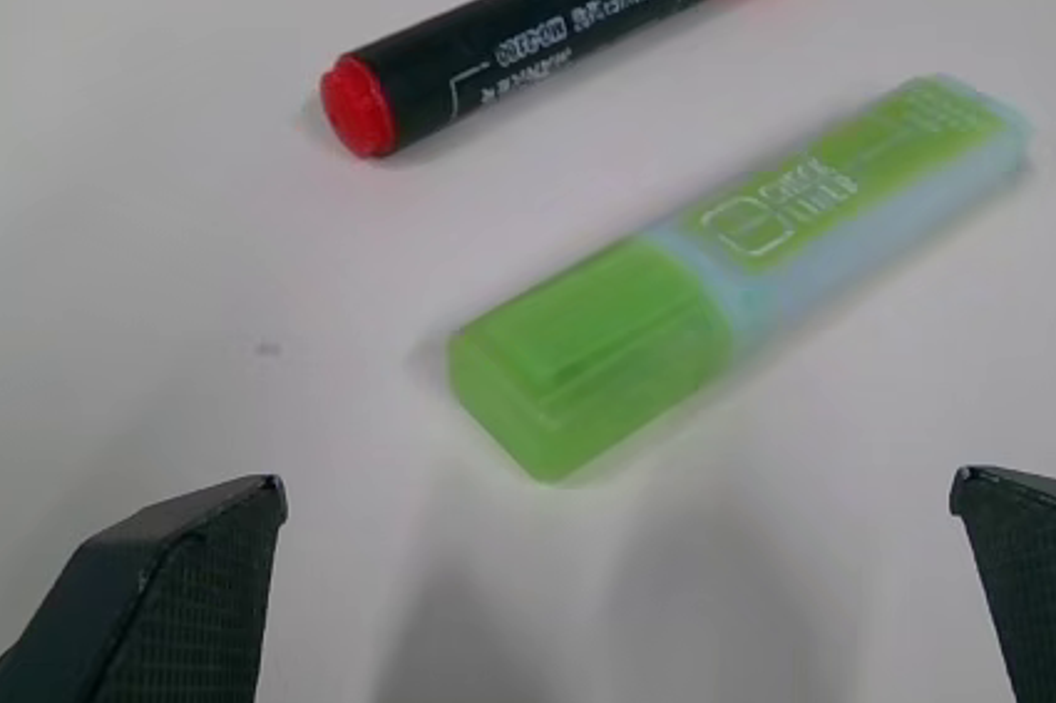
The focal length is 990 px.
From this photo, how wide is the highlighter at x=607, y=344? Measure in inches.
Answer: Roughly 1.0 in.
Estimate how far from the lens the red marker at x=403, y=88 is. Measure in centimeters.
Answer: Close to 17.5 cm.
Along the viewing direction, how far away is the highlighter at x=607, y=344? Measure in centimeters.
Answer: The depth is 13.7 cm.
